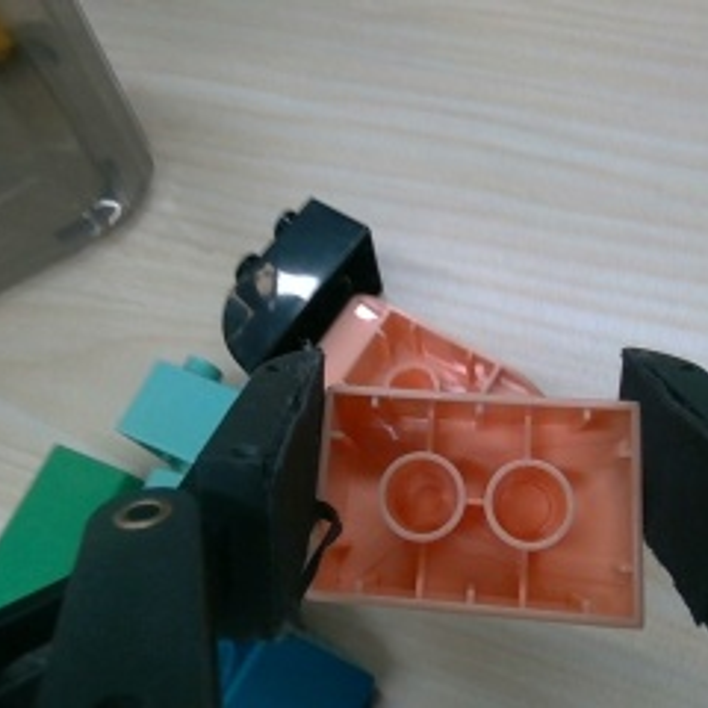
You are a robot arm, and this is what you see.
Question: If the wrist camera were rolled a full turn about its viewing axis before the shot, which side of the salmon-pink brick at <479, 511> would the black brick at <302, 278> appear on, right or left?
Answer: left

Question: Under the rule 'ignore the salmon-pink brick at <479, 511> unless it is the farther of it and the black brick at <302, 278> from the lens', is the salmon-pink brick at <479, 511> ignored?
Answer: yes

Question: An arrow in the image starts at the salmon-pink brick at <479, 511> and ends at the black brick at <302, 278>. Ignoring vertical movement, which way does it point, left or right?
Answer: left

